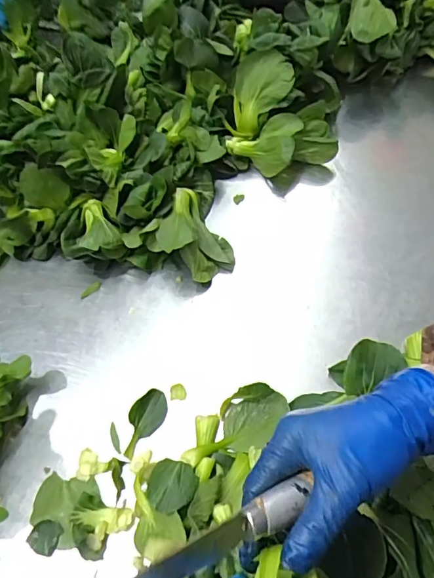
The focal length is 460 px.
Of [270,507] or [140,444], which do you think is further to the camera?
[140,444]

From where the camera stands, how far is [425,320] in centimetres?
48.4

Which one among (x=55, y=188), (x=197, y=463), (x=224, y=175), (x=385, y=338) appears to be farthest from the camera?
(x=224, y=175)

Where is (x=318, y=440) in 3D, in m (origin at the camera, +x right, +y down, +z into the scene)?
(0.059, 0.088, 0.268)

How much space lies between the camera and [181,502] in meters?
0.363

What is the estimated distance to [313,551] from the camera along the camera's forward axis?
0.243 metres

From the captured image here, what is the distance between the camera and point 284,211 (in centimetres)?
59.4

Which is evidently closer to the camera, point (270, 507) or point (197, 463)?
point (270, 507)

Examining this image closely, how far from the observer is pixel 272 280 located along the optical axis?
0.529m

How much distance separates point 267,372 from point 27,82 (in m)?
0.465

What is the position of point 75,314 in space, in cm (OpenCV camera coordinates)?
(-15.9, 2.8, 51.5)

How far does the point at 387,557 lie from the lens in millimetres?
311

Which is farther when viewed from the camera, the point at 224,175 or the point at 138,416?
the point at 224,175

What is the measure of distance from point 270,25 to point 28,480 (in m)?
0.627

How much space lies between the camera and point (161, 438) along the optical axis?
442 millimetres

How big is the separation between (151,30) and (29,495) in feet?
1.924

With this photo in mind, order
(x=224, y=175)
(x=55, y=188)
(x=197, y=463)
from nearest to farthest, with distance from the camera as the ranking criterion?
1. (x=197, y=463)
2. (x=55, y=188)
3. (x=224, y=175)

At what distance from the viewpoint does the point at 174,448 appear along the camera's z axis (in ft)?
1.443

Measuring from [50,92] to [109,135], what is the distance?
97mm

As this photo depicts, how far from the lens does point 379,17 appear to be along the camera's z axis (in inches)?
24.41

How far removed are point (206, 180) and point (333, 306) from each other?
227 mm

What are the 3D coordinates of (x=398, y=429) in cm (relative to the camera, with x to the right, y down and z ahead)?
(10.5, 8.2, 26.6)

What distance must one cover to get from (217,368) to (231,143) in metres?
0.299
